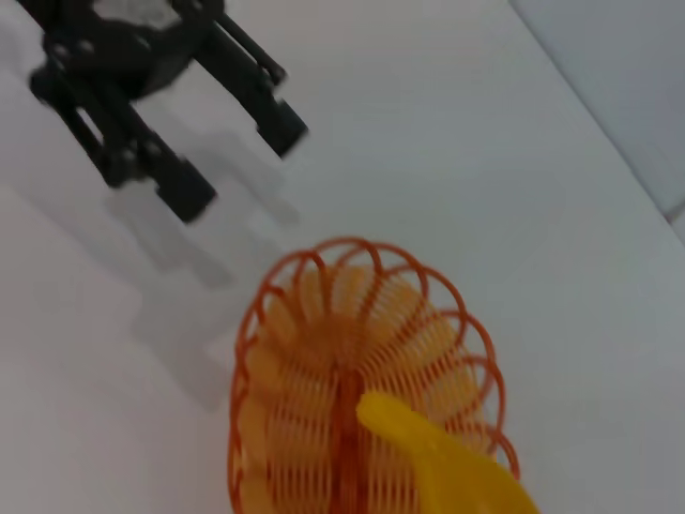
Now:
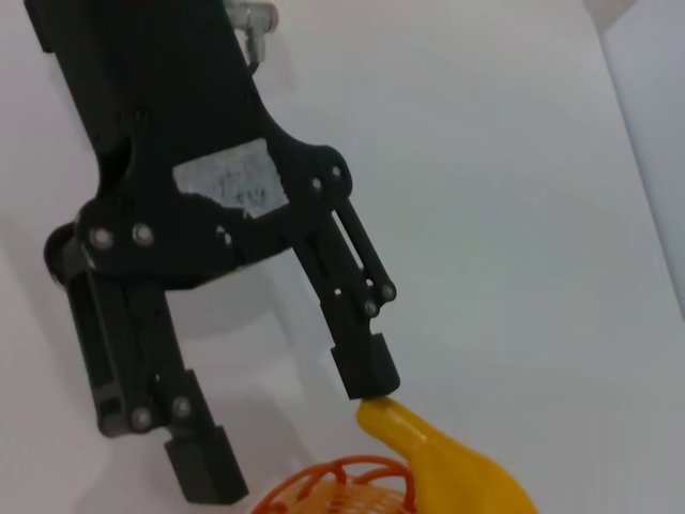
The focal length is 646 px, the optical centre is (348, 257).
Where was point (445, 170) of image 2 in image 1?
[341, 54]
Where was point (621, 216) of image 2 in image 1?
[504, 50]
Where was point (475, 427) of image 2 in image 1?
[424, 227]
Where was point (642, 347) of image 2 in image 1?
[550, 140]
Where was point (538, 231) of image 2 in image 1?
[435, 79]
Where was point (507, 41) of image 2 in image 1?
out of view
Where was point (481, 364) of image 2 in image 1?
[415, 184]
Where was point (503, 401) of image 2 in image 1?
[442, 204]
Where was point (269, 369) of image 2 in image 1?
[244, 226]
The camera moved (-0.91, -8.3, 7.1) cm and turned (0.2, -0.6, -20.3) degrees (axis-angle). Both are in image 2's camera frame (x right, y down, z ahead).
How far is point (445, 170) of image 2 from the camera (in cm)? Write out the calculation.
In image 1: (341, 54)
Lens distortion: small
Without the rotation = (341, 54) rotated by (-0.2, 0.6, 20.3) degrees = (418, 68)
Shift in y = 68 - 170 = -102 px
Pixels from centre = 68 - 257 = -189 px
Depth = (focal length × move down - pixels from centre × move ahead) / shift = (646 × (-8.3) - (-189) × 7.1) / (-102) = (-5361.8 - (-1341.9)) / (-102) = -4019.9 / (-102) = 39.4 cm
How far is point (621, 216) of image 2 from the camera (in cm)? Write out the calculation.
In image 1: (504, 50)
Lens distortion: small
Without the rotation = (504, 50) rotated by (-0.2, 0.6, 20.3) degrees = (573, 120)
Shift in y = 120 - 216 = -96 px
Pixels from centre = 120 - 257 = -137 px
Depth = (focal length × move down - pixels from centre × move ahead) / shift = (646 × (-8.3) - (-137) × 7.1) / (-96) = (-5361.8 - (-972.7)) / (-96) = -4389.1 / (-96) = 45.7 cm
